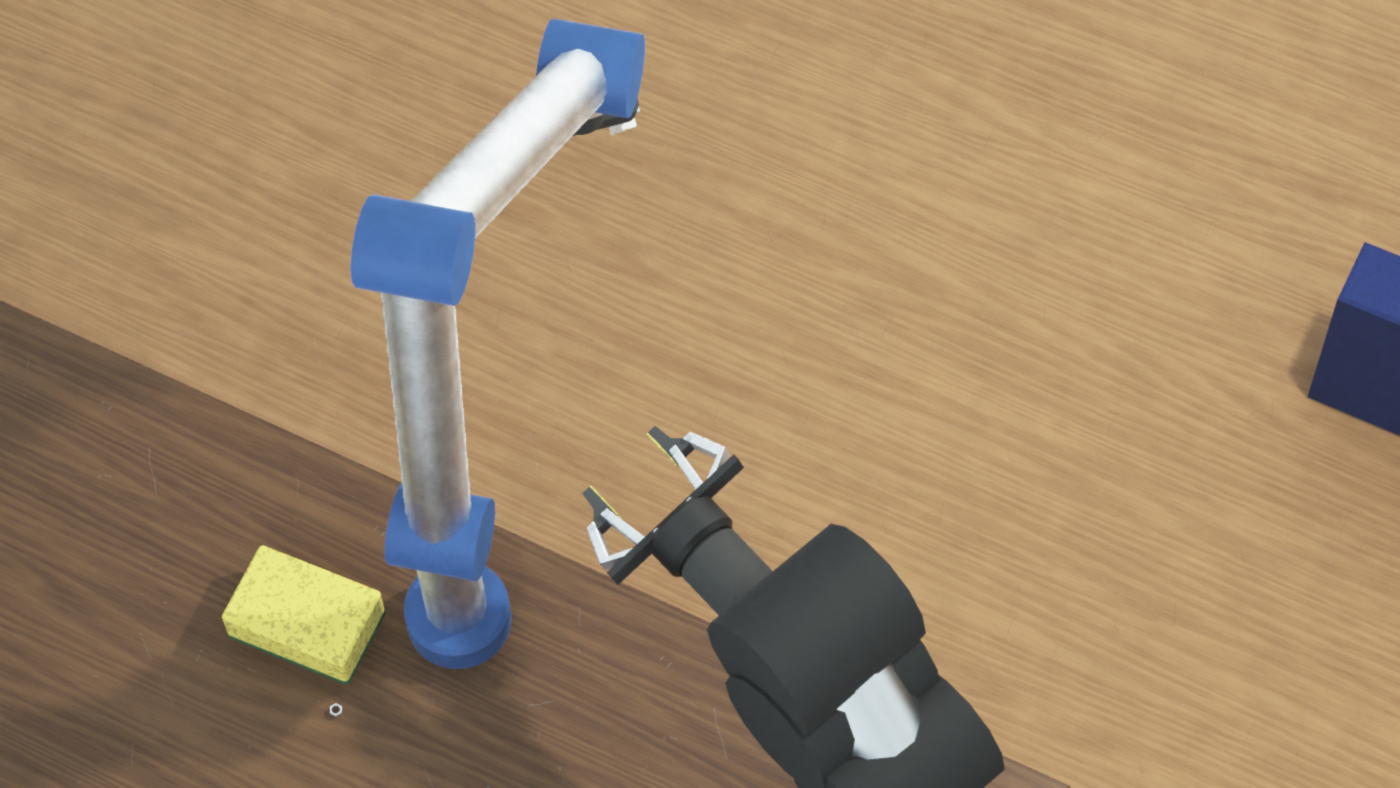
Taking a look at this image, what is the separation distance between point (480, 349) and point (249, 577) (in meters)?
1.011

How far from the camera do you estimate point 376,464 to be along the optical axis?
11.815 feet

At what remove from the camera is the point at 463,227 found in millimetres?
2241

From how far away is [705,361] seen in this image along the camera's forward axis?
3.651 meters

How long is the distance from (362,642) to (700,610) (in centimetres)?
88.5

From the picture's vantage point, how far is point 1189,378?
3.629m

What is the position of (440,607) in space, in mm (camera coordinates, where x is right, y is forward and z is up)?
(-205, 2617, -169)

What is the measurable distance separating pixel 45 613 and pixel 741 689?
2.082 ft

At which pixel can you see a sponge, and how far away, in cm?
[304,614], 266.4 cm

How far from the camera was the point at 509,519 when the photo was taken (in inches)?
140.44

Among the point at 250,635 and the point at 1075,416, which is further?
the point at 1075,416

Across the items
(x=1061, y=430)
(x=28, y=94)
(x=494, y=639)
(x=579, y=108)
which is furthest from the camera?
(x=28, y=94)

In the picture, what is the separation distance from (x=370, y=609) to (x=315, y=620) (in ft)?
0.147

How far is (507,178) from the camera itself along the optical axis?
234.0cm

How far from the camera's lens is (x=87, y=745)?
2659mm

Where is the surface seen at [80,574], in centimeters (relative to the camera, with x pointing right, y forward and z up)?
(-51.1, 272.9, -14.9)

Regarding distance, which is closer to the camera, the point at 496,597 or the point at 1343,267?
the point at 496,597

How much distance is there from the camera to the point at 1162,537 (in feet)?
11.617
